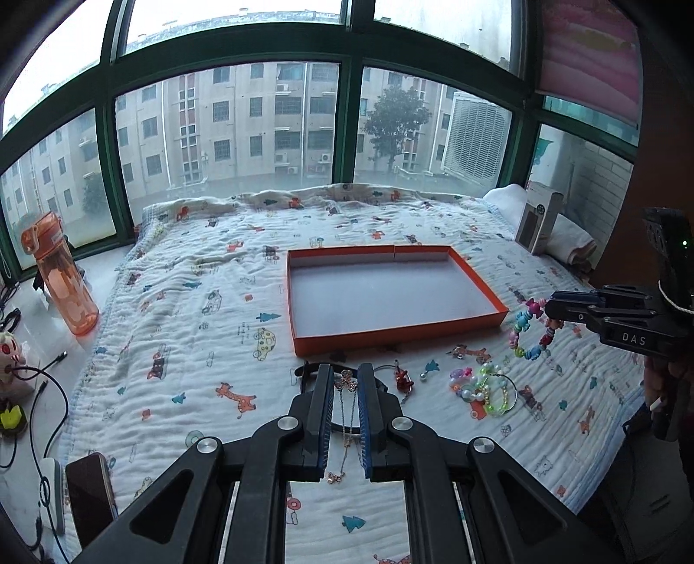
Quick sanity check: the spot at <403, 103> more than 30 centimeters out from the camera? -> yes
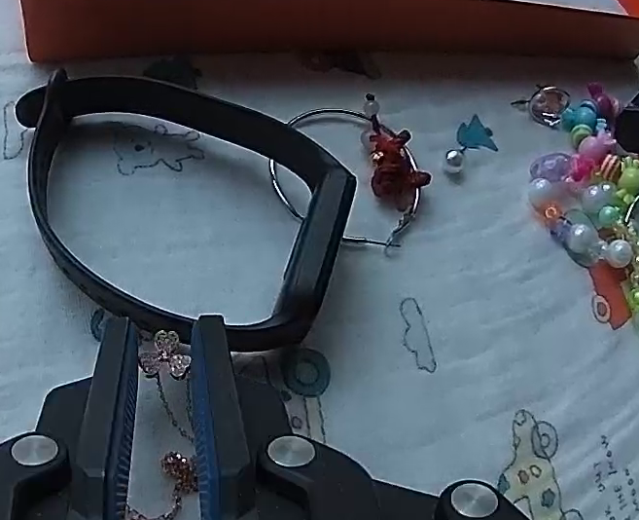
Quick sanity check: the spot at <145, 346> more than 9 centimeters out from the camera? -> yes
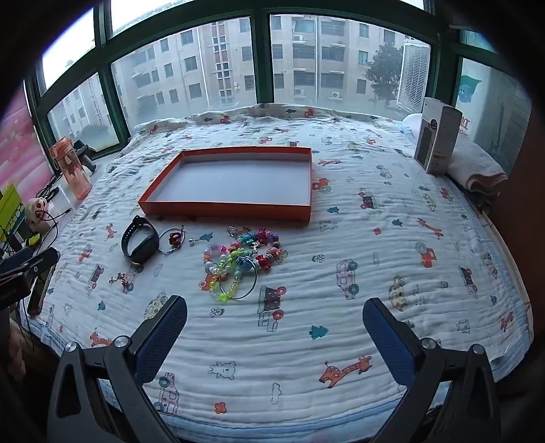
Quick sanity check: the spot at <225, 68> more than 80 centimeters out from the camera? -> no
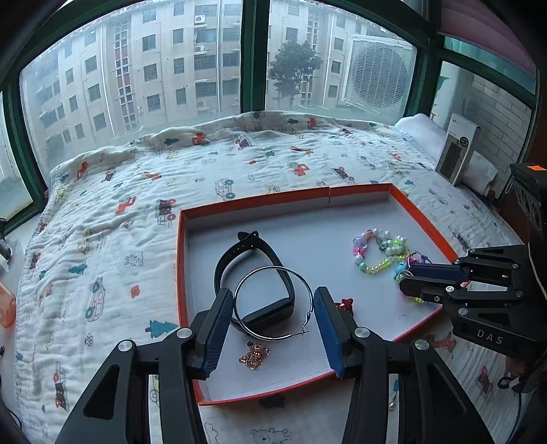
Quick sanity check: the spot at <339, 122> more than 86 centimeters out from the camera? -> no
